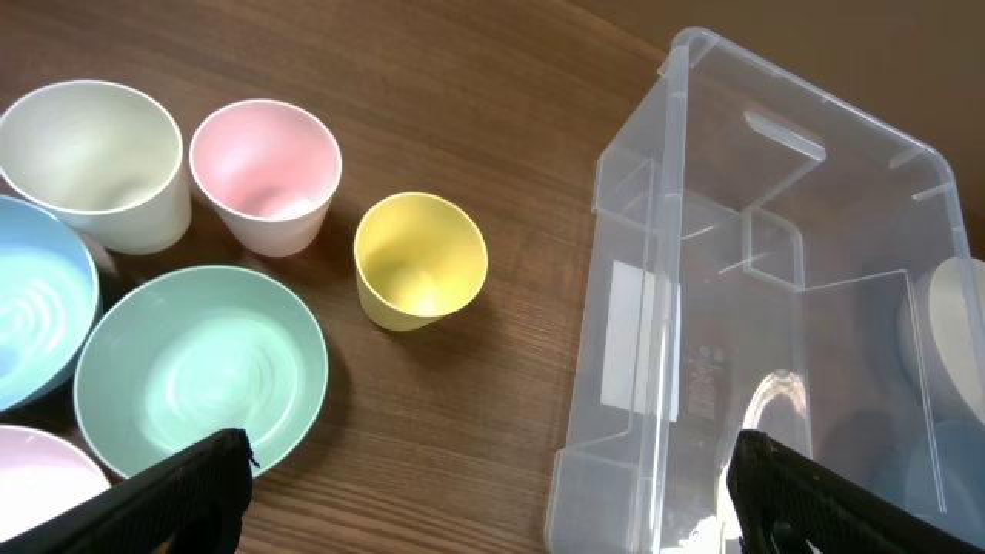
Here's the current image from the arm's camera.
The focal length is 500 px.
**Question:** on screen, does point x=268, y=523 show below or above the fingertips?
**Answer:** Below.

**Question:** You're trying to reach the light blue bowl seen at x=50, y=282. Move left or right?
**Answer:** Left.

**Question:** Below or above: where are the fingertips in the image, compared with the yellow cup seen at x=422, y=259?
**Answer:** Below.

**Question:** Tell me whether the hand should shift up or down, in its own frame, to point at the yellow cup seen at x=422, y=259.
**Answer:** Down.

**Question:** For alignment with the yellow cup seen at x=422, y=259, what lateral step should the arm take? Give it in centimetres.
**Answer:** Left by 5.0 centimetres.

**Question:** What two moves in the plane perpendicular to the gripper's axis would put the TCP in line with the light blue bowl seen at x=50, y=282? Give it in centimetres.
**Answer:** Left by 25.9 centimetres; down by 5.8 centimetres.

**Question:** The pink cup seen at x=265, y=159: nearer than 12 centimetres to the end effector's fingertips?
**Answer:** Nope.

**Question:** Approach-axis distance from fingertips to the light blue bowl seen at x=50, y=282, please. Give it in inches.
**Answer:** 7.4 inches.

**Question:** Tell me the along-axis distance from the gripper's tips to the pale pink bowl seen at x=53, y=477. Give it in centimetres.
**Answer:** 11.3 centimetres.

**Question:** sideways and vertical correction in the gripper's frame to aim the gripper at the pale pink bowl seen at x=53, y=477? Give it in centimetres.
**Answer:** Left by 22.8 centimetres; down by 13.4 centimetres.

